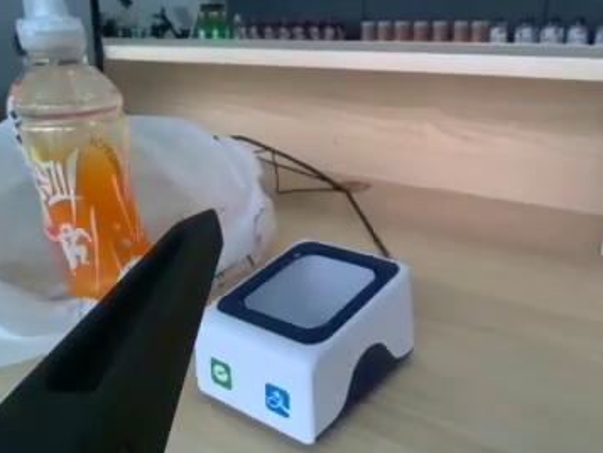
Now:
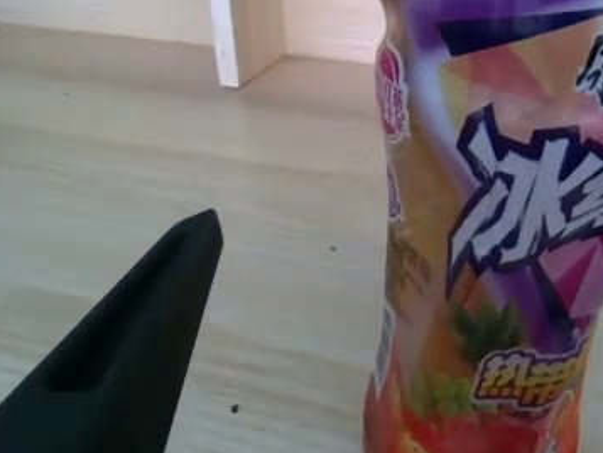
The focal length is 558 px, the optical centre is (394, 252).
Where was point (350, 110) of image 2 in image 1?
out of view
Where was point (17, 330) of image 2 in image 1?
out of view
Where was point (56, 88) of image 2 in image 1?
[462, 249]
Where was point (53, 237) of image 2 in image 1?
[578, 410]
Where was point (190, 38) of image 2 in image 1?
[540, 200]
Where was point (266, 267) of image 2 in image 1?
out of view
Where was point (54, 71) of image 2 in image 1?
[449, 231]
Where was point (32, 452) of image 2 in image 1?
on the gripper
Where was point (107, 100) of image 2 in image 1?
[516, 265]
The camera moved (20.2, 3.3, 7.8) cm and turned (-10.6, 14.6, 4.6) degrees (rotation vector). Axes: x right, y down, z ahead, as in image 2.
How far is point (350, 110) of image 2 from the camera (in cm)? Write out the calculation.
In image 1: out of view, so can't triangulate
Estimated depth ≈ 42.9 cm
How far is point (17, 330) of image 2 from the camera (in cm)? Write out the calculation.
In image 1: out of view, so can't triangulate
Estimated depth ≈ 23.3 cm
